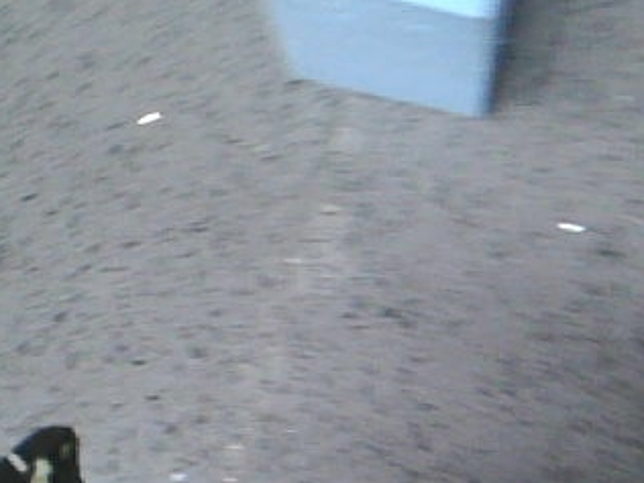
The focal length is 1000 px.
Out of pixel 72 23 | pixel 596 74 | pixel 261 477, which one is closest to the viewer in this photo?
pixel 261 477

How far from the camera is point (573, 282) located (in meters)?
0.275

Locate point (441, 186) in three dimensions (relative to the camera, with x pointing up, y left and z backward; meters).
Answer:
(0.016, -0.034, -0.287)

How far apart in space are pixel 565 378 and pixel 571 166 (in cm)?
6.1

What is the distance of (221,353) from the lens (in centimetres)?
28.0

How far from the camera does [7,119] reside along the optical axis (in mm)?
306

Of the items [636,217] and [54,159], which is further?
[54,159]

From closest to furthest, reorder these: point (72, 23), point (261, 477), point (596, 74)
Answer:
point (261, 477) → point (596, 74) → point (72, 23)

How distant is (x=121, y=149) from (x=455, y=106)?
0.326 feet

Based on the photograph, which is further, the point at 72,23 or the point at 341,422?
the point at 72,23

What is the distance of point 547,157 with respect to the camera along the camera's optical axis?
11.26 inches

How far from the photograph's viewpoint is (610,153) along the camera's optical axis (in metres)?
0.284

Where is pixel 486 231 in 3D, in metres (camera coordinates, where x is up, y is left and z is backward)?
(0.003, -0.046, -0.282)

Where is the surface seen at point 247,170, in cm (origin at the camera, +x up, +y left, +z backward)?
(2.1, 2.2, -29.5)

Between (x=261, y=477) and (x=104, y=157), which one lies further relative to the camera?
(x=104, y=157)

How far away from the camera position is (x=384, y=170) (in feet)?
0.952

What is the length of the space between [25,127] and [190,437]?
0.106 metres

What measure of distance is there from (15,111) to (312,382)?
0.122 metres

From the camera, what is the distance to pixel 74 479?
108 mm

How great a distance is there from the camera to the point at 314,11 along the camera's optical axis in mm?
256

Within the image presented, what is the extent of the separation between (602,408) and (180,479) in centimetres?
11.4

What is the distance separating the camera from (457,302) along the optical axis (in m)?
0.277

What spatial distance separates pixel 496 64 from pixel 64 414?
0.156m
